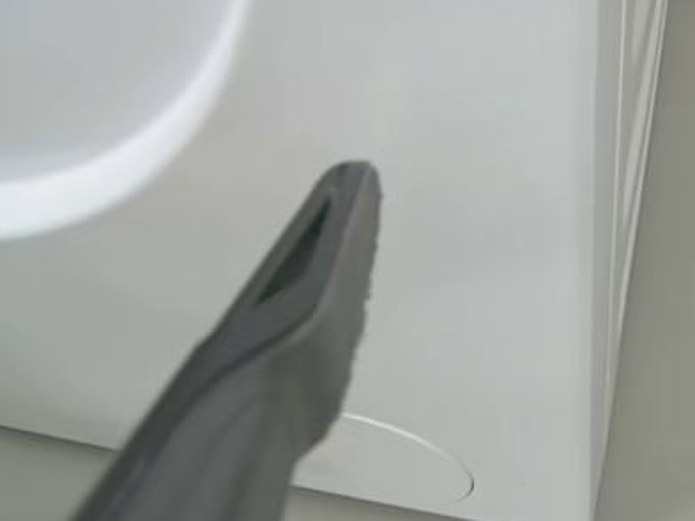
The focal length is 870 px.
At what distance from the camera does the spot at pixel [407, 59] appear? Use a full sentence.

Seen from the camera, the spot at pixel [407, 59] lies at a depth of 8.7 in.

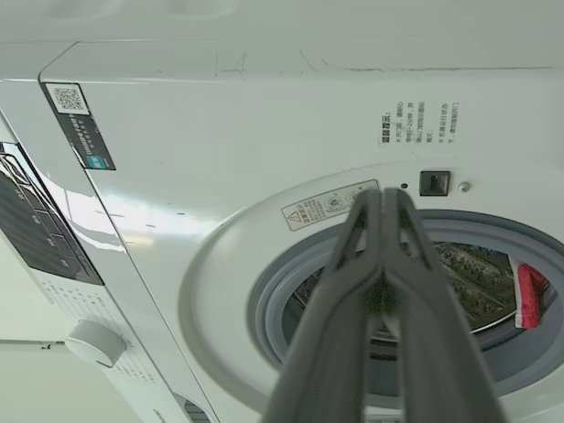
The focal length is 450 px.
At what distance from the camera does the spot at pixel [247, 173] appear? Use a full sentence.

Seen from the camera, the spot at pixel [247, 173] lies at a depth of 12.5 in.

